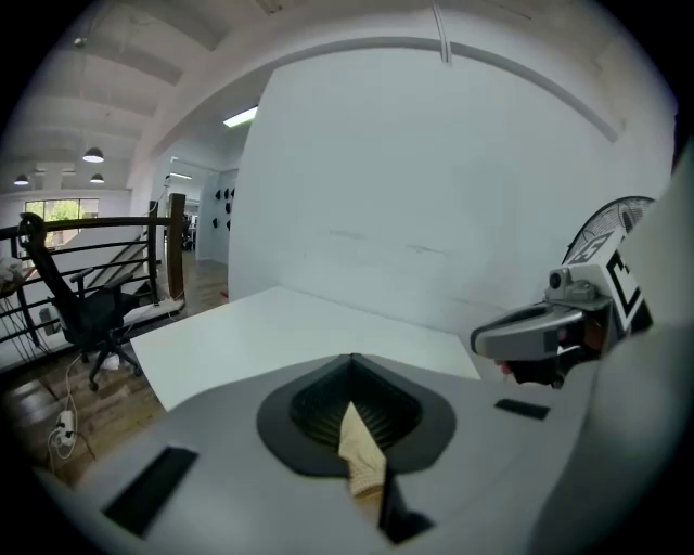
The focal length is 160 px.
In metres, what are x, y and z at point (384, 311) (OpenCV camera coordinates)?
(0.147, 0.139, 0.631)

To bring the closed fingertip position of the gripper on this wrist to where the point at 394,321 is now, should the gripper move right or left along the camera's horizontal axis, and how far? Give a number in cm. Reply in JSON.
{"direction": "right", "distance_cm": 17.4}

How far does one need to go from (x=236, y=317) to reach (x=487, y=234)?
89.1 centimetres

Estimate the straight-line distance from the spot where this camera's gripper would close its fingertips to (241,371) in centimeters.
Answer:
30.2

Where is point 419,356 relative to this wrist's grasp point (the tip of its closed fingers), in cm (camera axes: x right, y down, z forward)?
(19.9, 17.6, 31.2)

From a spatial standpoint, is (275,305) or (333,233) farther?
(333,233)

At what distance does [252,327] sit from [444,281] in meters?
0.650

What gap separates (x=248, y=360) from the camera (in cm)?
30.0

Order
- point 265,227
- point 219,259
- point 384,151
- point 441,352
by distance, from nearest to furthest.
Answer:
point 441,352
point 384,151
point 265,227
point 219,259

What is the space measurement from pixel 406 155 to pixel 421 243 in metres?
0.341

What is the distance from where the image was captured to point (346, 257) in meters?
0.647

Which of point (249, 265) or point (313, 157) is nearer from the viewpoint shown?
point (313, 157)

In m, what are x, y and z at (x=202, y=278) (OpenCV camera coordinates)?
(-2.911, 0.025, 2.644)

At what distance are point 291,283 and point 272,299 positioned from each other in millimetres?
155

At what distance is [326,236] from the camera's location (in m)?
0.658

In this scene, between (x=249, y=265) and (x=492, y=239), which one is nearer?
(x=492, y=239)

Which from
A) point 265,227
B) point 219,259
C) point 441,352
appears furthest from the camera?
point 219,259

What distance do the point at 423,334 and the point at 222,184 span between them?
5.704 meters

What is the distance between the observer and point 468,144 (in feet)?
1.405

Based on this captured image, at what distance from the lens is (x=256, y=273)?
808 millimetres

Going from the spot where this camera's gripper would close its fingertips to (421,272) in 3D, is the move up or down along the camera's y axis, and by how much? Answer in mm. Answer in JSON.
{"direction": "up", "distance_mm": 69}

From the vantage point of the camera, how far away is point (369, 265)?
0.624 metres

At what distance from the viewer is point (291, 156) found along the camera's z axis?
64.7cm

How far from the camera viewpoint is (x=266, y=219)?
29.11 inches

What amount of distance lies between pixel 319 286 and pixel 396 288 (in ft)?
1.060

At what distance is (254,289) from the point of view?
0.828 m

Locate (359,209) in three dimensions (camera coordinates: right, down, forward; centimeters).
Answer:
(4.7, -25.9, 60.1)
